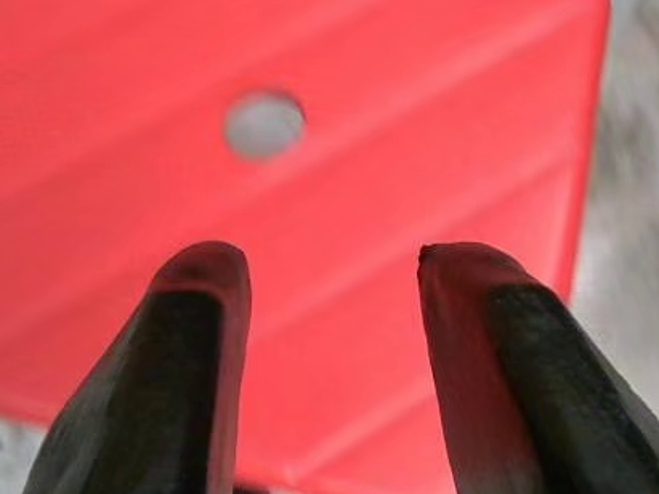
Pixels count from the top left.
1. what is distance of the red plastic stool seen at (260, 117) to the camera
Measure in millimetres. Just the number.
260
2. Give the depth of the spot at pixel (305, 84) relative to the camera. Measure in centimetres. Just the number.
26.3
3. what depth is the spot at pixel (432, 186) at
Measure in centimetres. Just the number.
25.7
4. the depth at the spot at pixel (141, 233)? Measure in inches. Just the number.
9.8
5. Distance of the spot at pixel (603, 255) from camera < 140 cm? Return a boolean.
true
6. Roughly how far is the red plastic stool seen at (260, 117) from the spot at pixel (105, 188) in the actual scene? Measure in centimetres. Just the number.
6.8
